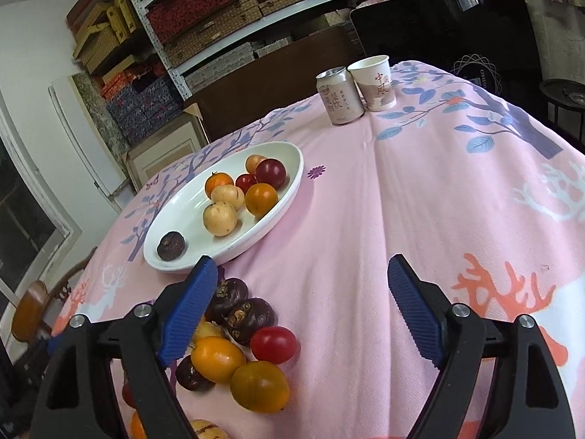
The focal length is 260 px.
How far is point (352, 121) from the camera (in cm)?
42.5
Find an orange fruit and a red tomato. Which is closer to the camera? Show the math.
Orange fruit: pixel (261, 196), depth: about 27.4 cm
Red tomato: pixel (275, 345), depth: about 14.7 cm
Compare the depths: 14.7 < 27.4
Closer: red tomato
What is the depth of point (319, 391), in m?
0.125
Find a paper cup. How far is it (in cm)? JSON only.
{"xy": [372, 74], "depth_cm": 36.6}
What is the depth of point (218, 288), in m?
0.217
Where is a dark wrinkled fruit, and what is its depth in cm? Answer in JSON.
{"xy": [252, 315], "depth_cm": 17.4}
